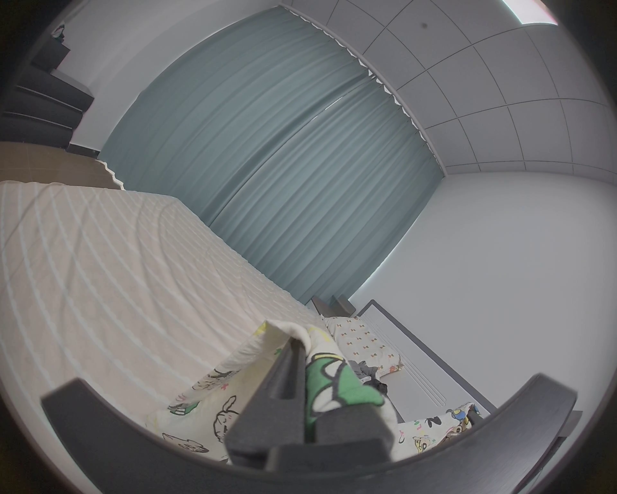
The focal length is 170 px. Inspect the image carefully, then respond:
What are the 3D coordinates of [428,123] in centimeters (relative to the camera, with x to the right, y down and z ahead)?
(151.9, -152.8, 148.5)

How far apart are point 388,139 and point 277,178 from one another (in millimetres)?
1359

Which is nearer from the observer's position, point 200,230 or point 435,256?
point 200,230

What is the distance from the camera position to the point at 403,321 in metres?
1.19

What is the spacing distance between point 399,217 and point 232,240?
6.175 feet

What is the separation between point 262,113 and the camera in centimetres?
125.7

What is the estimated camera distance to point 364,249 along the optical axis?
6.014 ft

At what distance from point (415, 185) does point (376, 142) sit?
761 millimetres

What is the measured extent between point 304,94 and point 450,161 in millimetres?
2027

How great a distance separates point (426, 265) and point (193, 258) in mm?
1814

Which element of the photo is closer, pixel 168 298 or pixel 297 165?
pixel 168 298

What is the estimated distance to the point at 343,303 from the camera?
1.82m

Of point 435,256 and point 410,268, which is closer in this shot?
point 435,256

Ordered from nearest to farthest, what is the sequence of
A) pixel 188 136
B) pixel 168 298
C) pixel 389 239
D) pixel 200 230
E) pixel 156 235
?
pixel 168 298
pixel 156 235
pixel 200 230
pixel 188 136
pixel 389 239

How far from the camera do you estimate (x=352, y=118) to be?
1453mm

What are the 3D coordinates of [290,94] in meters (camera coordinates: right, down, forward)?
(-0.166, -1.476, 1.261)

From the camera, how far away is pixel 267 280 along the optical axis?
1.29 m

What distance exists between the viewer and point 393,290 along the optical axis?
59.23 inches

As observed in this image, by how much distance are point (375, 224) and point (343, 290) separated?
844 mm

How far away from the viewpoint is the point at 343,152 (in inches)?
59.85

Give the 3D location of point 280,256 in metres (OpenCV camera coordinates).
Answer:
(-0.263, 0.094, 1.611)

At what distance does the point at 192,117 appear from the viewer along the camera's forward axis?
3.627ft

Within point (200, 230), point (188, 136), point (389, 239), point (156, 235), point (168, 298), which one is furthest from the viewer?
point (389, 239)
